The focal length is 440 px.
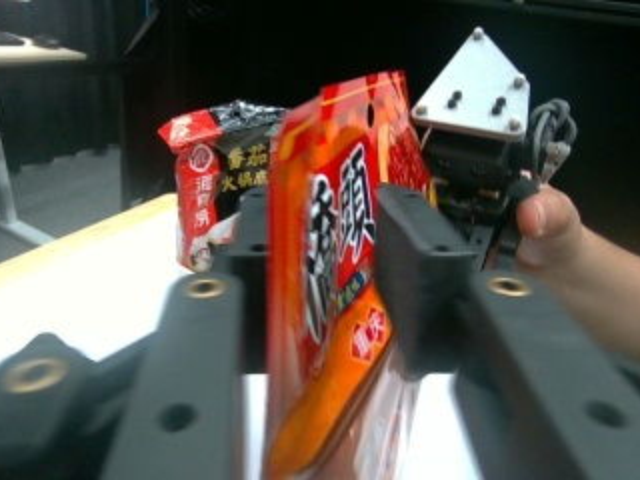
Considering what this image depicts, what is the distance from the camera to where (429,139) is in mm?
250

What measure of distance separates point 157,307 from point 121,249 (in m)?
0.14

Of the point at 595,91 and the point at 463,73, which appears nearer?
the point at 463,73

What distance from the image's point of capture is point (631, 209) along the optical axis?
90.1 centimetres

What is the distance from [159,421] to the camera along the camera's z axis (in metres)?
0.05

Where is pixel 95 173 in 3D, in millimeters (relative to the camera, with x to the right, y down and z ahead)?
(-1253, -373, 2357)

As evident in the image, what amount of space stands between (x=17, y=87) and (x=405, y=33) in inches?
80.06

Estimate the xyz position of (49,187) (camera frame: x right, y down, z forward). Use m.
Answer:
(-1.371, -0.269, 2.128)

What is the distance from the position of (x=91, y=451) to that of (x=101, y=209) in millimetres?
2196

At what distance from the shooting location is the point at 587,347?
6.4 centimetres

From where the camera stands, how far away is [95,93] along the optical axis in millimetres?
2445

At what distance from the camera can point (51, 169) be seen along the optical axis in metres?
2.33

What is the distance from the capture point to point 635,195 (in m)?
0.89

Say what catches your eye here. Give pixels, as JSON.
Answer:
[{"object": "bag", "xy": [319, 399]}]

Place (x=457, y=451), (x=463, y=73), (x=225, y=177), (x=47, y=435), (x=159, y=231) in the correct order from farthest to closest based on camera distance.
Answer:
(x=159, y=231) → (x=225, y=177) → (x=457, y=451) → (x=463, y=73) → (x=47, y=435)

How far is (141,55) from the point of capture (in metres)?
1.39

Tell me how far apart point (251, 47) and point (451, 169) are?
1083 millimetres

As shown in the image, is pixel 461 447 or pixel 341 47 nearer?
pixel 461 447
